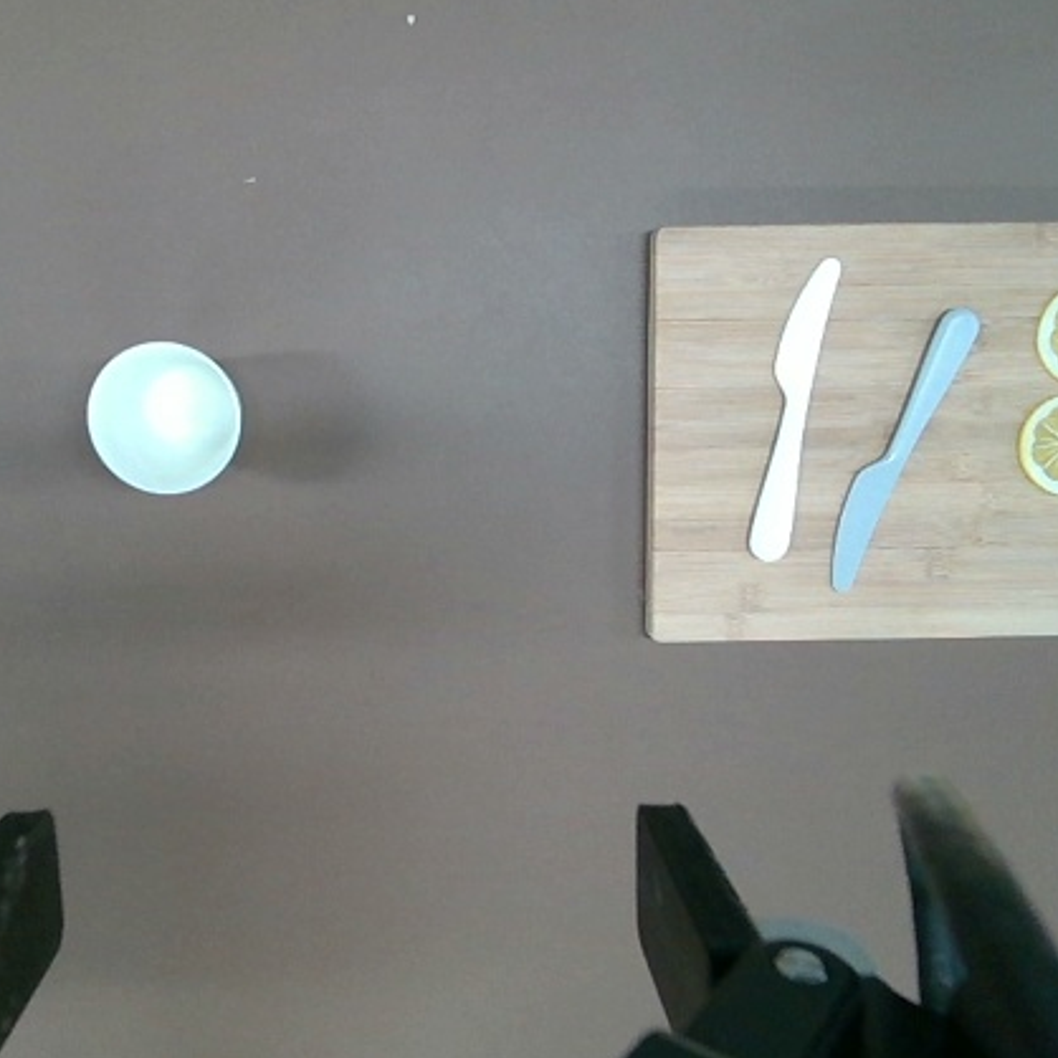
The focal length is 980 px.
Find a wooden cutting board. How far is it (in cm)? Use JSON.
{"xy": [980, 555], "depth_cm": 56.2}
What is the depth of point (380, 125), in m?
0.551
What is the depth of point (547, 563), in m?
0.576
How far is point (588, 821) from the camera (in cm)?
59.2
